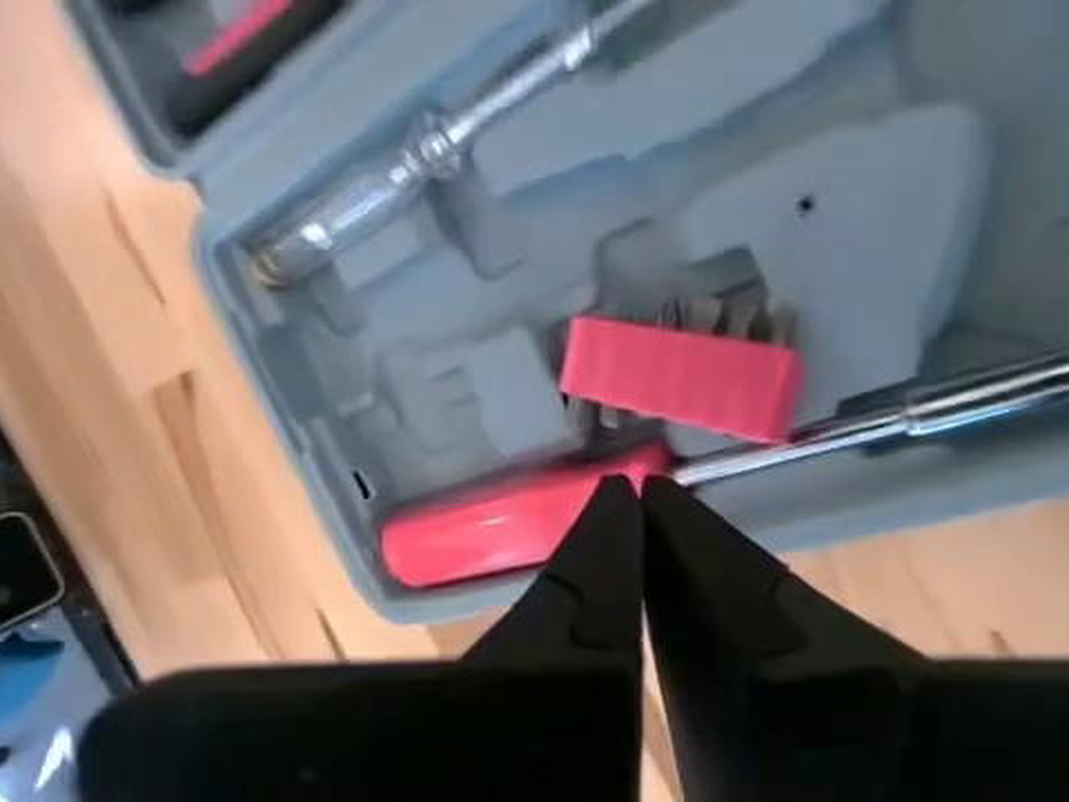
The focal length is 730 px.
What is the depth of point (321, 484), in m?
0.219
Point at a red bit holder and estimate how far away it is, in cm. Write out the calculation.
Position in the image: (682, 375)
Endpoints: (563, 362), (795, 396)
Size in pixels = √((795 − 563)² + (396 − 362)²) = 234 px
Actual size ≈ 5.1 cm
Depth = focal length × actual size / size in pixels = 730 × 5.1 / 234 = 15.9 cm
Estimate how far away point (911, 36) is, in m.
0.129
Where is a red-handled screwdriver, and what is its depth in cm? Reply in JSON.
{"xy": [515, 524], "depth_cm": 19.0}
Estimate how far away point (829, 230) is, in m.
0.143
